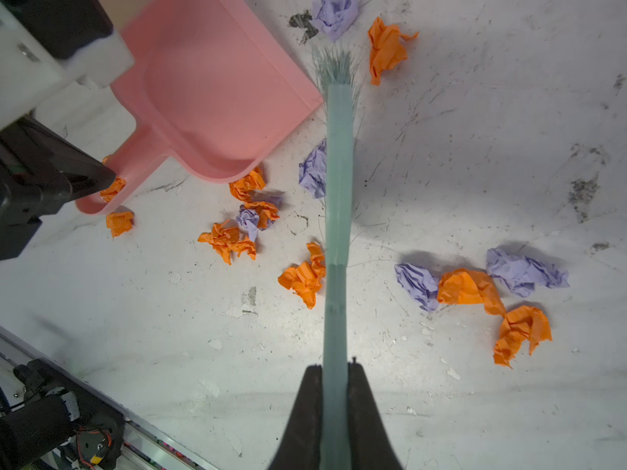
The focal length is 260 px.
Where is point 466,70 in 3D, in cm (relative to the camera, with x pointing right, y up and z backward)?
(11.6, 11.7, -18.9)

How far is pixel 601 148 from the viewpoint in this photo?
0.160m

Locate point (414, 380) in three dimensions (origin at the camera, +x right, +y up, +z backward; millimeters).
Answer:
(84, -112, -216)

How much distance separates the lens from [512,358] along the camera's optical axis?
0.562ft

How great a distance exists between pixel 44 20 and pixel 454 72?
23.5cm

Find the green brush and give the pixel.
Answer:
(338,163)

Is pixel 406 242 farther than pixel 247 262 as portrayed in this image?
No

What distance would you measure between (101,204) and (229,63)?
0.528ft

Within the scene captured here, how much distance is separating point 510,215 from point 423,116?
0.096 metres

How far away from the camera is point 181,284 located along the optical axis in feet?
1.020

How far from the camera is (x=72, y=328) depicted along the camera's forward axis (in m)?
0.394

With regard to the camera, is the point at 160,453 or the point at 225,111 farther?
the point at 160,453

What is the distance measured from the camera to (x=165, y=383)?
327 mm

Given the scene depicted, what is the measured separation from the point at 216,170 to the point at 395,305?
7.57 inches

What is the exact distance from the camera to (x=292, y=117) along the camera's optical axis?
0.243 meters

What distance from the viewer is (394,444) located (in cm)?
22.5

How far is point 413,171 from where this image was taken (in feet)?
0.682

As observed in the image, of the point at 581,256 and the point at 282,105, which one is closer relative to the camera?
the point at 581,256
